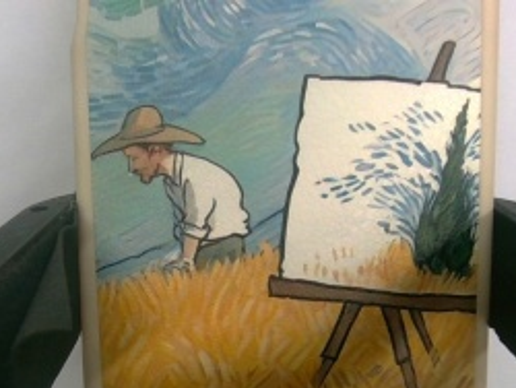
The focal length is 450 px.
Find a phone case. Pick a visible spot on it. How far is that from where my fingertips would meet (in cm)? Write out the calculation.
Where the fingertips would meet: at (284, 228), depth ≈ 10.8 cm
Phone case: at (287, 118), depth ≈ 7.8 cm
Forward = object depth − fingertip depth = 7.8 − 10.8 = -3.0 cm
Right of the fingertips ≈ -0.1 cm
Down from the fingertips ≈ -1.8 cm
Straight-line distance = √(forward² + right² + down²) = √((-3.0)² + (-0.1)² + (-1.8)²) = 3.5 cm
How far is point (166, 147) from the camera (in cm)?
7.6
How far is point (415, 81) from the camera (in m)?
0.081
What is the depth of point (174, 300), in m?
0.074
